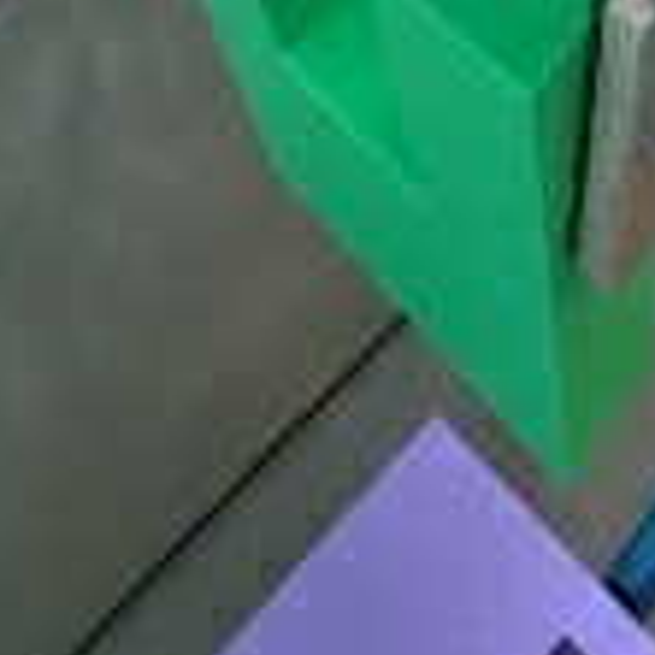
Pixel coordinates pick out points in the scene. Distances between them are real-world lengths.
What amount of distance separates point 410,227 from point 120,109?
0.307 metres

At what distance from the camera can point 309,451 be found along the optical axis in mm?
499

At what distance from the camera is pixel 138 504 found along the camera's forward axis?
466mm

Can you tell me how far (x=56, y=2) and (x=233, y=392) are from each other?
16.1cm

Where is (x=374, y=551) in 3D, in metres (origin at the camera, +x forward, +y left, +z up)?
(0.401, -0.021, -0.072)

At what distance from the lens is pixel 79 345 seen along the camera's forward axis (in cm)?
45.7

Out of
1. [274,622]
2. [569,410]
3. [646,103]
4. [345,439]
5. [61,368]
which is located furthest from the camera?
[345,439]

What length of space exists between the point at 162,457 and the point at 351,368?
4.38 inches

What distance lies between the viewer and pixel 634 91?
0.111 metres

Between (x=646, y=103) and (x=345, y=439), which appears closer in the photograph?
(x=646, y=103)

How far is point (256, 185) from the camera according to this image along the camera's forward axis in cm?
48.6

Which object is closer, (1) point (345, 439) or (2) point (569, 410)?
(2) point (569, 410)

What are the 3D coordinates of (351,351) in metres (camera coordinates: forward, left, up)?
(0.519, -0.014, -0.010)

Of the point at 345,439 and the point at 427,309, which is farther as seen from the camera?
the point at 345,439

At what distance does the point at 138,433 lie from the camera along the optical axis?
0.467 meters

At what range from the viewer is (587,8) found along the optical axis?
115 mm

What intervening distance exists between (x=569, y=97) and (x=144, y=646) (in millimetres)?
382

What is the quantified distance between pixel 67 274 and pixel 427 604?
204 mm

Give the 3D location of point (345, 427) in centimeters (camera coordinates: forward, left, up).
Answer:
(50.4, -1.1, -4.0)

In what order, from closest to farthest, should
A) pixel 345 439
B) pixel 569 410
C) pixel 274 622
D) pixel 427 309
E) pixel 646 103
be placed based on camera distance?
pixel 646 103
pixel 569 410
pixel 427 309
pixel 274 622
pixel 345 439

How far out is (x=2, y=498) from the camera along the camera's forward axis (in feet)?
1.450

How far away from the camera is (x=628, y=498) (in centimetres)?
45.6
